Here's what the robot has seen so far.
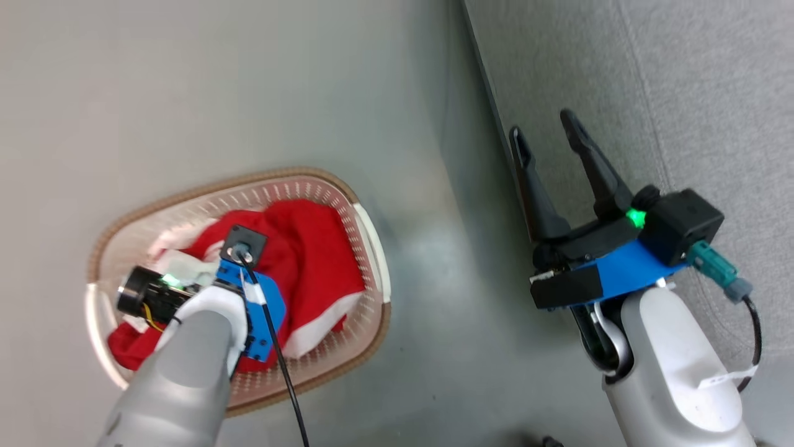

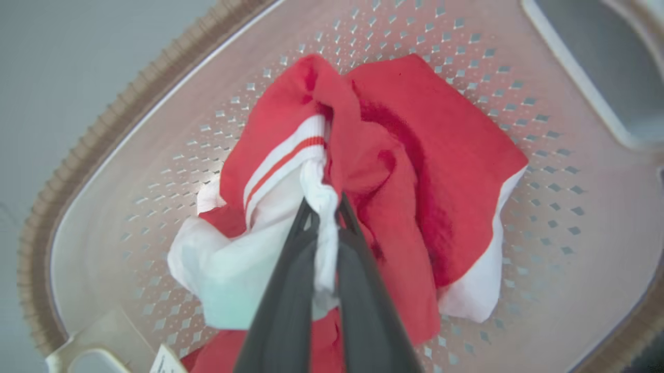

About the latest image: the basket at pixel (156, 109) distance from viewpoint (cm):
12.5
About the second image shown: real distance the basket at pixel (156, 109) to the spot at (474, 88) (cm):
20.3
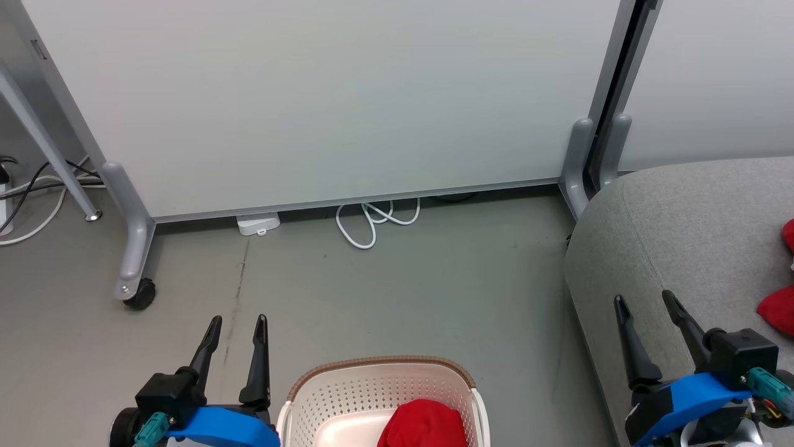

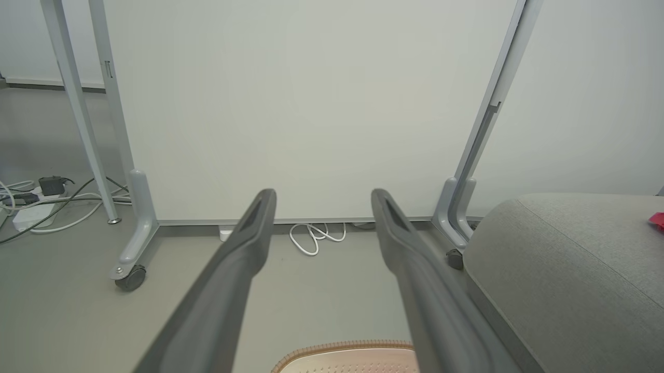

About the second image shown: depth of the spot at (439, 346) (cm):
16.8
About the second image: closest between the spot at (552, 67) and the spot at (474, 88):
spot at (552, 67)
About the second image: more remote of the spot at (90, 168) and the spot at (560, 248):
spot at (560, 248)
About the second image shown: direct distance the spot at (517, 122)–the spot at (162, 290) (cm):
27.1
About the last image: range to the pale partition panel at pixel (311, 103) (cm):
66.7
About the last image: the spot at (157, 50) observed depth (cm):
54.8
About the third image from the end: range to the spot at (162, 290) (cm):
17.1
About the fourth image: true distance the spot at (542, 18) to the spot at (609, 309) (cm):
72.1
